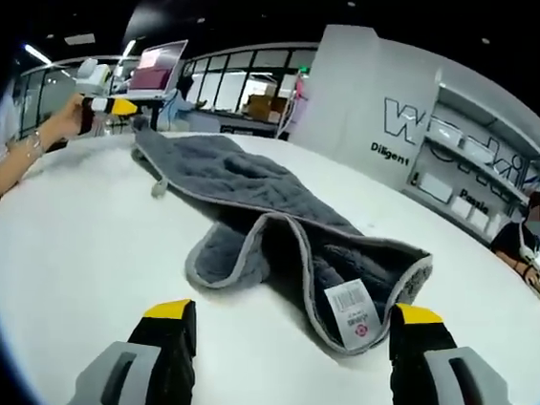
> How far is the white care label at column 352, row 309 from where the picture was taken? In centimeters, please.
about 12 cm
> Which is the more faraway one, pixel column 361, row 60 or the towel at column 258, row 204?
pixel column 361, row 60
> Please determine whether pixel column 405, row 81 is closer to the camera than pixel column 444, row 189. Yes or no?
no
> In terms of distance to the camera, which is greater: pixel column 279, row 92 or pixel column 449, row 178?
pixel column 279, row 92
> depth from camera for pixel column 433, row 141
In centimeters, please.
about 171 cm
